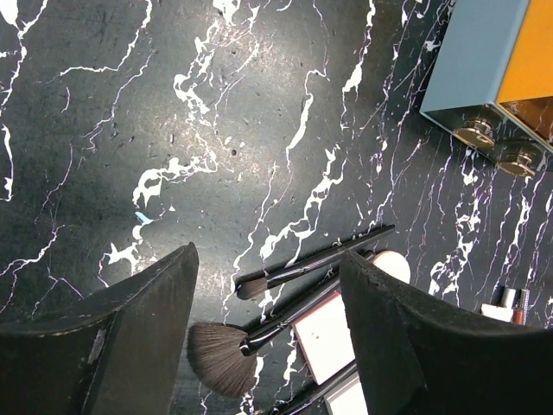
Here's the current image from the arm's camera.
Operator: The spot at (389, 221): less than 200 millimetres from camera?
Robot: No.
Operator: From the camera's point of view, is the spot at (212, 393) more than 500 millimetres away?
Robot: No.
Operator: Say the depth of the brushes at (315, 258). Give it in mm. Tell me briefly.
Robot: It's about 294 millimetres away.
